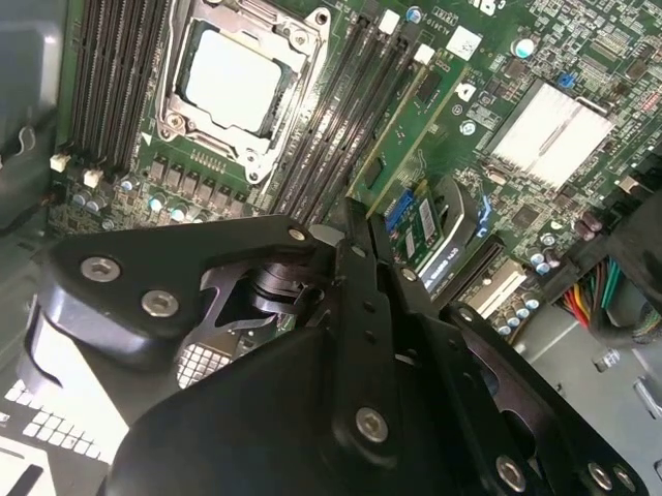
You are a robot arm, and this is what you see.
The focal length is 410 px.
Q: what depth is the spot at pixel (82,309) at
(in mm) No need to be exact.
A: 68mm.
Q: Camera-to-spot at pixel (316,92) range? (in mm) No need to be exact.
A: 215mm.
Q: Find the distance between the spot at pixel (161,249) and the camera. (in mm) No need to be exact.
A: 87mm.
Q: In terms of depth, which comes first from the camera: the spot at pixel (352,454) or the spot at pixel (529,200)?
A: The spot at pixel (352,454).
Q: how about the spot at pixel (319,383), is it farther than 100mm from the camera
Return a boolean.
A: False
